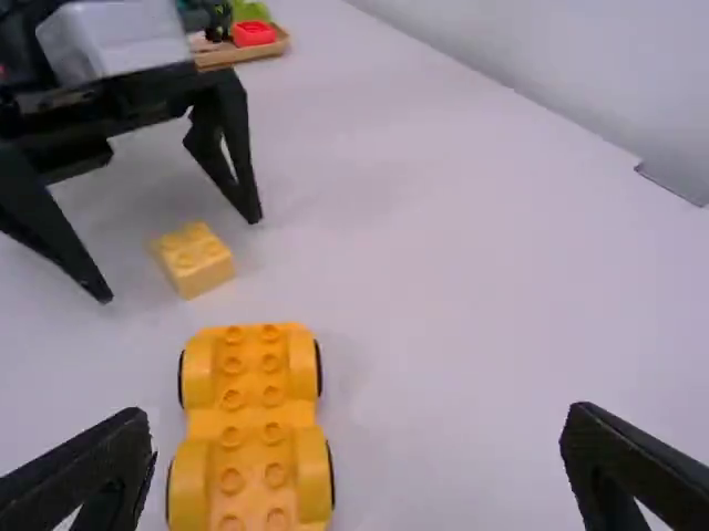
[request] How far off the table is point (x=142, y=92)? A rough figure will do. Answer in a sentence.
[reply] Its height is 88 millimetres.
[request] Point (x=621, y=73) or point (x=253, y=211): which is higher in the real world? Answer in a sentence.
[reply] Point (x=621, y=73) is higher.
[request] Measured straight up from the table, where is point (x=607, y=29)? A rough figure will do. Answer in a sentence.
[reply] It's 79 millimetres up.
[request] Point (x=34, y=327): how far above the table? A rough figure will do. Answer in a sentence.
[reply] Its height is 0 millimetres.
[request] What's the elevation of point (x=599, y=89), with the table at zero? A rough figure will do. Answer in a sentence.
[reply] Its height is 28 millimetres.
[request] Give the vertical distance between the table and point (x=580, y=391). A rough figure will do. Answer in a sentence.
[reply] It's 0 millimetres up.
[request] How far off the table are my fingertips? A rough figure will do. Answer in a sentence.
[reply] The drop is 104 millimetres.
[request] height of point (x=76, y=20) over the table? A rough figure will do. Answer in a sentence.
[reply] Its height is 135 millimetres.
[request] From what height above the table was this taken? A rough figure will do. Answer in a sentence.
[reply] The camera is at 197 millimetres.
